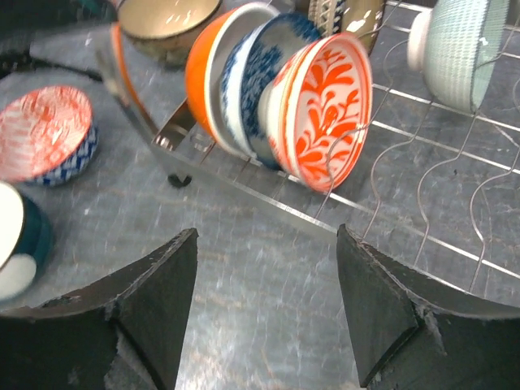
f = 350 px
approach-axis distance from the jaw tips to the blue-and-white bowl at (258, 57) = 6 inches.
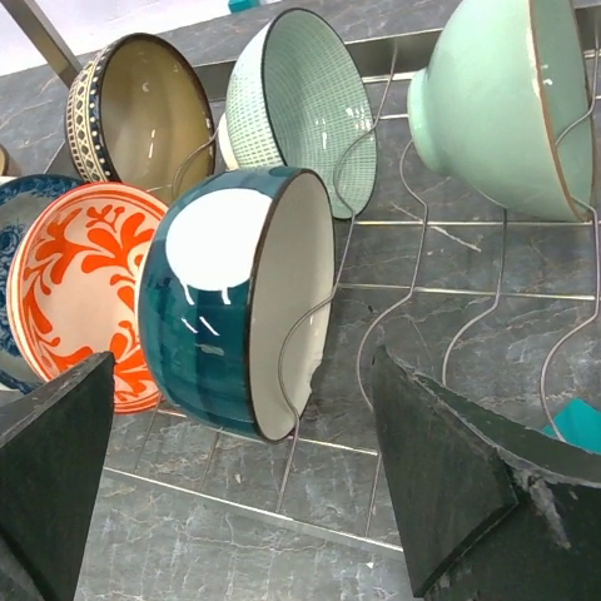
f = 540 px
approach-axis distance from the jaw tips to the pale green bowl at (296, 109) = 9 inches.
